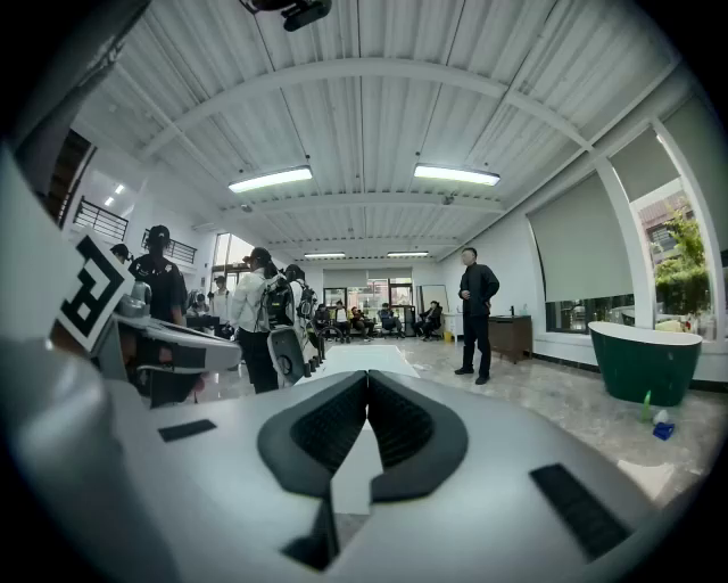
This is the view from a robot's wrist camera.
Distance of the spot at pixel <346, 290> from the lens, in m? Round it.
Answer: 5.46
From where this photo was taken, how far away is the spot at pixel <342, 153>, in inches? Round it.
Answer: 74
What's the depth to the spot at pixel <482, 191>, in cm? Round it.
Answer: 246
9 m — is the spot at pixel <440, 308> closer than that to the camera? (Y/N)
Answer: Y
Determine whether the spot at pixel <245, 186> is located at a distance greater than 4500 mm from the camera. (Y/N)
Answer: N
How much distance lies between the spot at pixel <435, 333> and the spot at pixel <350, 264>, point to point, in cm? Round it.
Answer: 349
